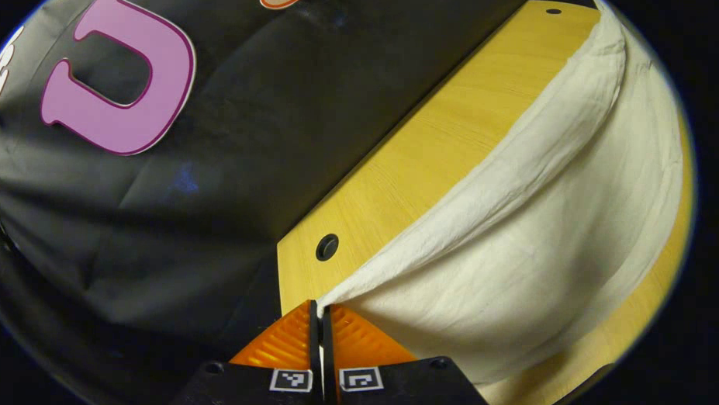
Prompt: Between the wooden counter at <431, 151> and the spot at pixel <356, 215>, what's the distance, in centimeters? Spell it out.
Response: seventeen centimetres

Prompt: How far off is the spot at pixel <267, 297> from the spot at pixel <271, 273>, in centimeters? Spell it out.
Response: nine centimetres

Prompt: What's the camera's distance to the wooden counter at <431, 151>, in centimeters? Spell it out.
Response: thirty-eight centimetres

